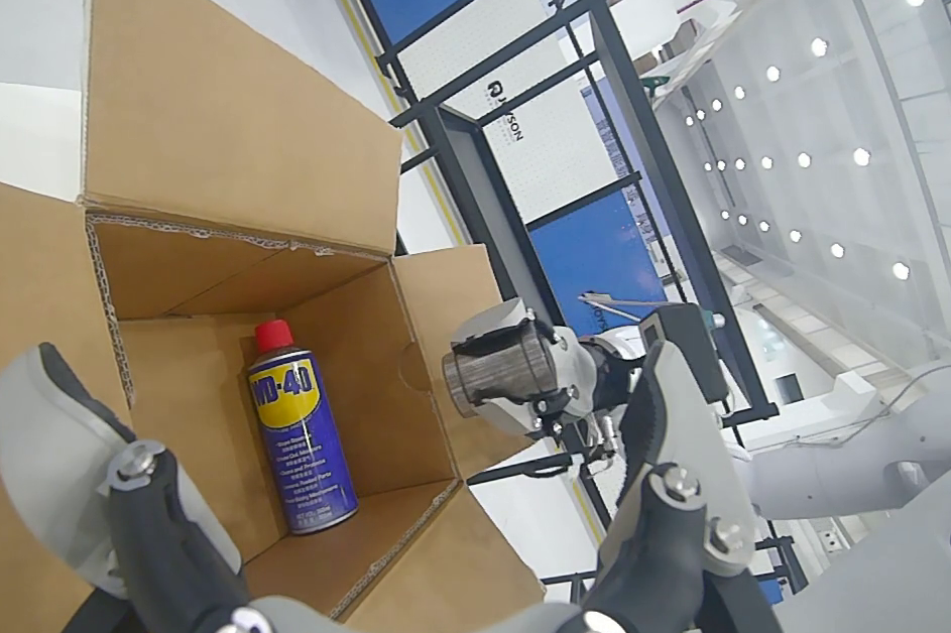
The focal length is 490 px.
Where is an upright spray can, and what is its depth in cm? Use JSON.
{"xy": [300, 440], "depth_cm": 43.5}
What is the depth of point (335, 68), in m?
2.492
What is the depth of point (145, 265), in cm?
28.8
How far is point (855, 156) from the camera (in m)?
4.262
